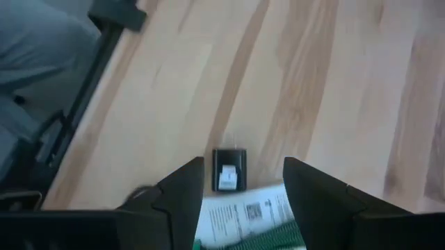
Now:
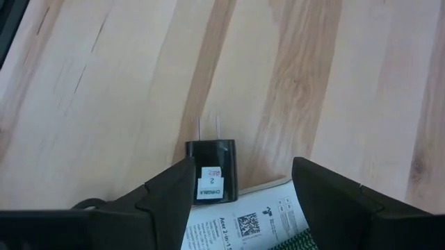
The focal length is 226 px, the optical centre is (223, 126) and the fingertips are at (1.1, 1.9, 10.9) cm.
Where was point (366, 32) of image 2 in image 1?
[349, 76]
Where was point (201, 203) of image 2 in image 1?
[221, 192]
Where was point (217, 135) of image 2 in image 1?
[234, 146]
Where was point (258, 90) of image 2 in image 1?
[265, 116]
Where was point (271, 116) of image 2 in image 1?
[275, 135]
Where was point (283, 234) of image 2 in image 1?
[279, 220]
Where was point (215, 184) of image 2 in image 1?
[231, 179]
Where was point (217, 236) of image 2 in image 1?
[231, 217]
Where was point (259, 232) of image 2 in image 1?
[261, 217]
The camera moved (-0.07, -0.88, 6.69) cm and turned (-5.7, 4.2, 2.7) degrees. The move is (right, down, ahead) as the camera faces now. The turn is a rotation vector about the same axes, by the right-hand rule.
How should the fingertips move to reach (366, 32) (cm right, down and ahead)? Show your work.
In image 1: (349, 76)
Lens distortion: small
Without the rotation = (349, 76) rotated by (5.7, -4.2, -2.7) degrees = (328, 49)
Disparity in x = 328 - 366 = -38 px
Pixels from centre = 328 - 223 = 105 px
Depth = (focal length · move right - pixels from centre · move ahead) / disparity = (226 · (-0.07) - 105 · 6.69) / (-38) = (-15.82 - 702.45) / (-38) = -718.27 / (-38) = 18.9 cm
Right of the camera ≈ 12.1 cm
Down from the camera ≈ -8.0 cm
Offset = (right, down, depth) - fingertips = (12.1, -8.0, 18.9) - (1.1, 1.9, 10.9) = (11.0, -9.9, 8.0) cm
Between the fingers? no
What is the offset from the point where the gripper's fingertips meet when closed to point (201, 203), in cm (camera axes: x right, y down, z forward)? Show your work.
In image 1: (221, 192)
Lens distortion: small
Without the rotation = (221, 192) rotated by (5.7, -4.2, -2.7) degrees = (207, 169)
Disparity in y = 169 - 203 = -34 px
Pixels from centre = 169 - 126 = 43 px
Depth = (focal length · move down - pixels from centre · move ahead) / disparity = (226 · (-0.88) - 43 · 6.69) / (-34) = (-198.88 - 287.67) / (-34) = -486.55 / (-34) = 14.3 cm
Right of the camera = (x - centre x) · depth / focal length = (201 - 223) · 14.3 / 226 = -1.4 cm
Down from the camera = (y - centre y) · depth / focal length = (203 - 126) · 14.3 / 226 = 4.9 cm
Offset = (right, down, depth) - fingertips = (-1.4, 4.9, 14.3) - (1.1, 1.9, 10.9) = (-2.5, 3.0, 3.4) cm
Between the fingers? no
